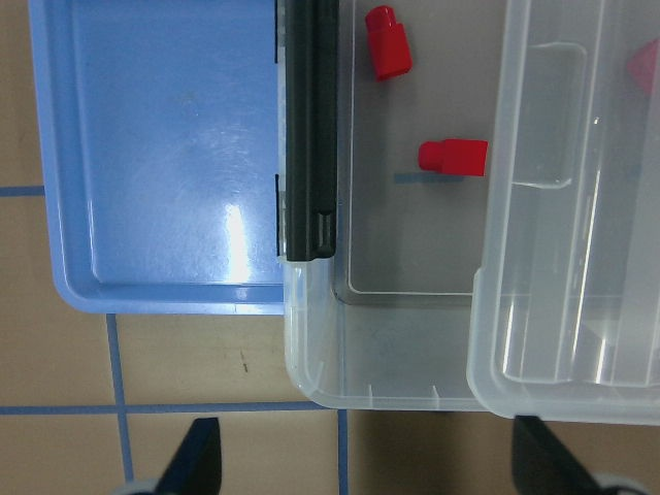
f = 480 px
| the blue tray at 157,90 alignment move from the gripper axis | 7 in left; 7 in up |
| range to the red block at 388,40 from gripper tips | 14 in |
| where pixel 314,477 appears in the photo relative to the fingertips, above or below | below |
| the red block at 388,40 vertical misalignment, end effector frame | 8 in up |
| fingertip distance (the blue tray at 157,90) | 16 in |
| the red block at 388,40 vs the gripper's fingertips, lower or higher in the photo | higher |
